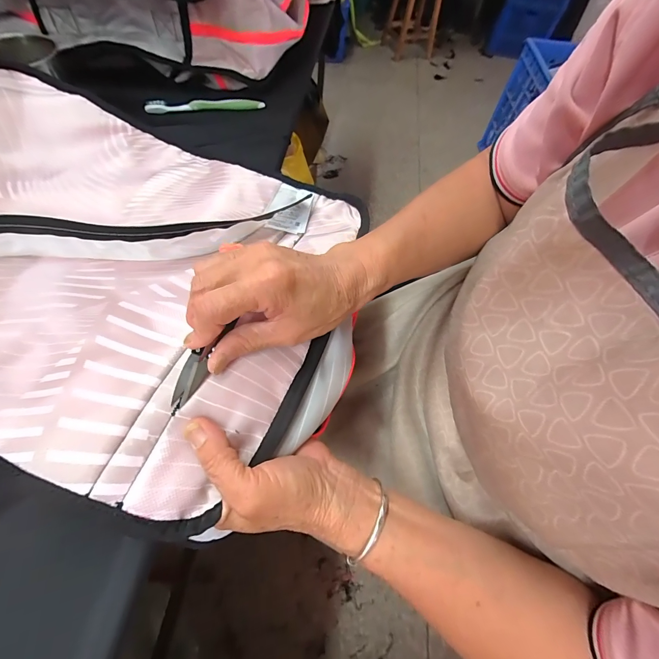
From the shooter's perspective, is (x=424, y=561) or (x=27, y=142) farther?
(x=27, y=142)

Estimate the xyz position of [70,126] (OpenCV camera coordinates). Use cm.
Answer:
(-30.4, -23.8, 36.7)

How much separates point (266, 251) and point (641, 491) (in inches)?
8.36

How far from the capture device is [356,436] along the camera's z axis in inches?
14.45

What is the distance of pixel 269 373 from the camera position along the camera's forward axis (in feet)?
0.80

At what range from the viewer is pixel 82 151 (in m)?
0.37

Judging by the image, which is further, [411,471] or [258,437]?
[411,471]

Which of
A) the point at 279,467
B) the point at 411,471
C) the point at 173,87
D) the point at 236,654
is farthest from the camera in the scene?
the point at 236,654

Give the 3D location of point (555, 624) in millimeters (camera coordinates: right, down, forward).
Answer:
(136, 179, 219)

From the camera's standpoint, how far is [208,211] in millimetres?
373

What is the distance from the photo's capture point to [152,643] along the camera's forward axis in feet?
2.15

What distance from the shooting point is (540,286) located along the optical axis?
7.48 inches

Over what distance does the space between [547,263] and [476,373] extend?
7.4 cm

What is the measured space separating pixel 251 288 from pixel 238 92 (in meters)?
0.54

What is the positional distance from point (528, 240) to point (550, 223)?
0.042ft

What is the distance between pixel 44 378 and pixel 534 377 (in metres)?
0.30

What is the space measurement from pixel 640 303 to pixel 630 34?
141 millimetres

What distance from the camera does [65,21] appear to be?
0.49 m

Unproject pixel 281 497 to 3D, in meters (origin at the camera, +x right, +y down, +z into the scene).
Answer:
(-0.030, 0.101, 0.205)

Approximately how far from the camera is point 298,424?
0.816 feet

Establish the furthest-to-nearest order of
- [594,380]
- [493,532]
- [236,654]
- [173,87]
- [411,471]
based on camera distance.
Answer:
[236,654] → [173,87] → [411,471] → [493,532] → [594,380]

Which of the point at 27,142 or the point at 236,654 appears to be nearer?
the point at 27,142

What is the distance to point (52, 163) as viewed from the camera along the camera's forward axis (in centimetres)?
35.7
